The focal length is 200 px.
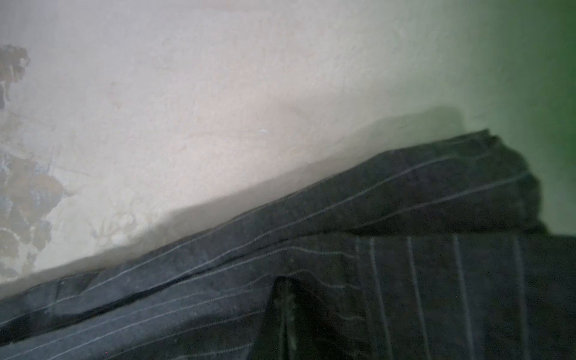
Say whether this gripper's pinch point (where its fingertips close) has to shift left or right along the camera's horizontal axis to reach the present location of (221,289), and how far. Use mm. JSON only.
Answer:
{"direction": "left", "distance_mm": 29}

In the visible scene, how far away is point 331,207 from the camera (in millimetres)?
87

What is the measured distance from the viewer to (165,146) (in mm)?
113

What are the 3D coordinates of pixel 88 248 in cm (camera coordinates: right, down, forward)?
(-12.0, 4.1, 12.4)

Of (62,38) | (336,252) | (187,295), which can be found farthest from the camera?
(62,38)

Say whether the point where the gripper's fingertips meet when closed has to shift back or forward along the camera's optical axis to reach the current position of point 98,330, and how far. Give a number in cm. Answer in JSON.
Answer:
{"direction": "forward", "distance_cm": 1.8}

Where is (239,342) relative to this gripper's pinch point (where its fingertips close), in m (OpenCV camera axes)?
(-0.020, 0.023, 0.002)

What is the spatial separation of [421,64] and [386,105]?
0.02m

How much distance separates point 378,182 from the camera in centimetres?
8.2

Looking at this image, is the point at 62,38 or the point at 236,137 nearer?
the point at 236,137

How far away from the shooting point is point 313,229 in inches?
3.50

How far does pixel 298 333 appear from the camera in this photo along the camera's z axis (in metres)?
0.06

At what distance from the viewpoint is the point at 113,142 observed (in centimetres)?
11.9

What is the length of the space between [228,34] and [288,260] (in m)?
0.11

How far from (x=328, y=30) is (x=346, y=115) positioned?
0.128 feet

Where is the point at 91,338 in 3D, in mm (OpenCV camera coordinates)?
(-109, 85, 114)

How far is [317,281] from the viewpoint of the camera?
0.08 m

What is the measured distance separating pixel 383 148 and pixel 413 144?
0.01 m

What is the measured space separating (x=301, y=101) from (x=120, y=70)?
0.354 ft

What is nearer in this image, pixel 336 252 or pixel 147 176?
pixel 336 252

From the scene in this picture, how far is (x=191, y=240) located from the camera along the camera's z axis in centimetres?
10.3

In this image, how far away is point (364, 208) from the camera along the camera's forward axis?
0.08 metres

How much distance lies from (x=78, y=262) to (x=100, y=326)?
0.04m

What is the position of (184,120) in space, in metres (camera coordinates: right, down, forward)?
(-0.054, -0.029, 0.110)

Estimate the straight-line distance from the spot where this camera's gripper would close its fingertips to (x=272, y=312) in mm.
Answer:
24

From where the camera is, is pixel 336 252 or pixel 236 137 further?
pixel 236 137

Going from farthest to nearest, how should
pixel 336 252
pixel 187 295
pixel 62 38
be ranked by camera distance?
pixel 62 38, pixel 187 295, pixel 336 252
